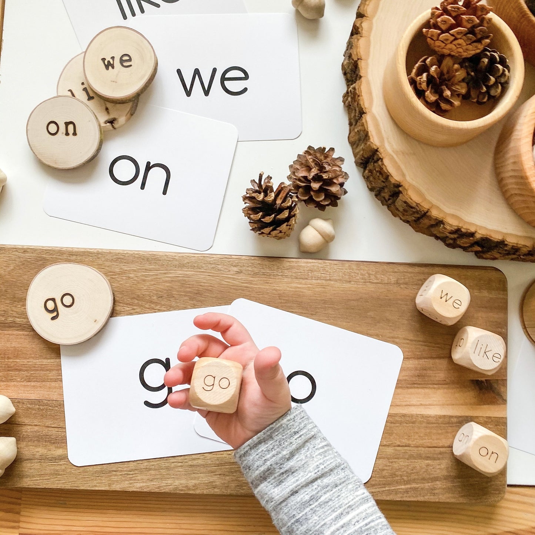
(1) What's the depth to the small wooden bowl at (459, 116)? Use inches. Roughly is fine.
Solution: 19 in
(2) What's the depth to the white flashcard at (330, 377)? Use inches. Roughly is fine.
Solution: 20 in
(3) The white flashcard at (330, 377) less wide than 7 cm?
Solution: no
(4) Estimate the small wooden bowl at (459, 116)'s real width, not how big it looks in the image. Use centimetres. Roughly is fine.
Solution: 9 cm
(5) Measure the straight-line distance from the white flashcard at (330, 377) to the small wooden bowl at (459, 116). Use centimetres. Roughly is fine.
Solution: 20 cm
